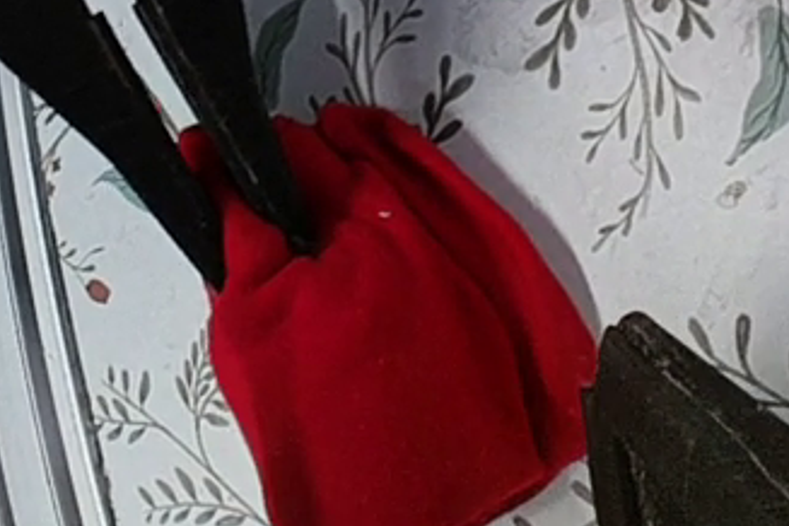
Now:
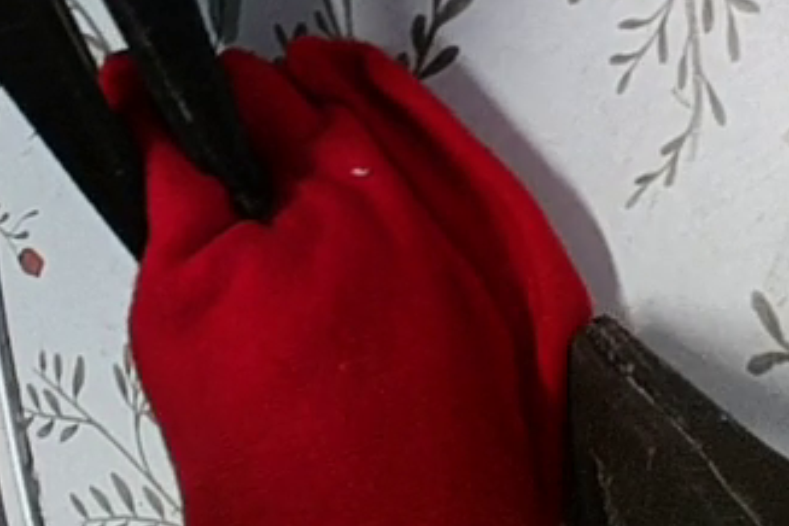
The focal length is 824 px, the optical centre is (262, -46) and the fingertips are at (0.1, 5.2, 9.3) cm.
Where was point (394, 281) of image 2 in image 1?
[415, 309]
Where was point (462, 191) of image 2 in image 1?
[471, 233]
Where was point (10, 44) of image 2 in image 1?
[121, 134]
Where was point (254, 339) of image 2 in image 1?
[309, 350]
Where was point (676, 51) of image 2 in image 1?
[633, 130]
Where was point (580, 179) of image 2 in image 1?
[560, 227]
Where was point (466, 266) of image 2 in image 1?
[470, 296]
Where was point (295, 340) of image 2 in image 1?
[341, 350]
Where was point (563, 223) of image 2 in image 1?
[552, 259]
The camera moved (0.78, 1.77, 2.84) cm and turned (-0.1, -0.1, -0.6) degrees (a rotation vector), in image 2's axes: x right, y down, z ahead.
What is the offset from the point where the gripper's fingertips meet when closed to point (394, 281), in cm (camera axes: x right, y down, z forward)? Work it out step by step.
Same point in image 1: (415, 309)
Lens distortion: too large to triangulate
Estimated depth ≈ 8.8 cm
Right of the camera ≈ 1.5 cm
Down from the camera ≈ 3.7 cm
From the fingertips = (right, down, depth) - fingertips = (1.5, 3.7, 8.8) - (0.1, 5.2, 9.3) = (1.4, -1.5, -0.5) cm
Would closing now pinch that exact spot? maybe
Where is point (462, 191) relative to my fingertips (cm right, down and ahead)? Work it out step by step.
Same point in image 1: (471, 233)
Lens distortion: too large to triangulate
Estimated depth ≈ 10.3 cm
Right of the camera ≈ 2.6 cm
Down from the camera ≈ 3.1 cm
From the fingertips = (right, down, depth) - fingertips = (2.6, 3.1, 10.3) - (0.1, 5.2, 9.3) = (2.5, -2.1, 1.0) cm
Would closing now pinch that exact spot? no
